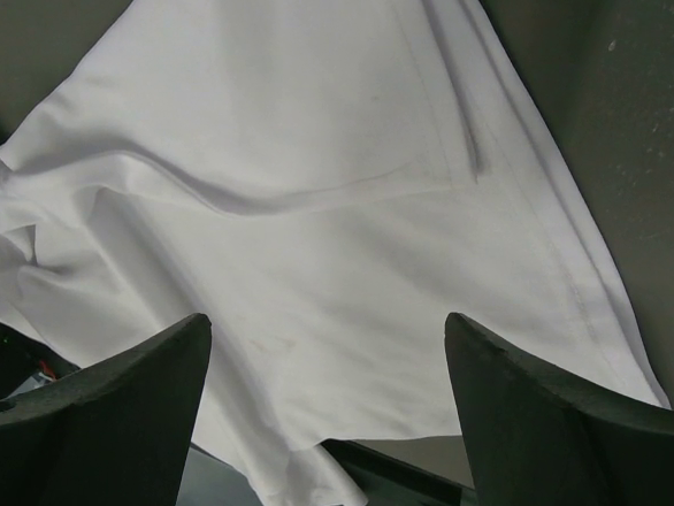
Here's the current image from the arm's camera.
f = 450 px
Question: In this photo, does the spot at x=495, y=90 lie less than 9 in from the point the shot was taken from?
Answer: yes

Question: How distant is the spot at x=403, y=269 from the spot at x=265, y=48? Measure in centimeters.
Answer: 12.6

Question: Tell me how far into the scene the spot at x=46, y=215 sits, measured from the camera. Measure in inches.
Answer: 12.2

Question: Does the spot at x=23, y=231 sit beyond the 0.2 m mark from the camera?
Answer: yes

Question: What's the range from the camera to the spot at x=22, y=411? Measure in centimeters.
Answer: 7.0

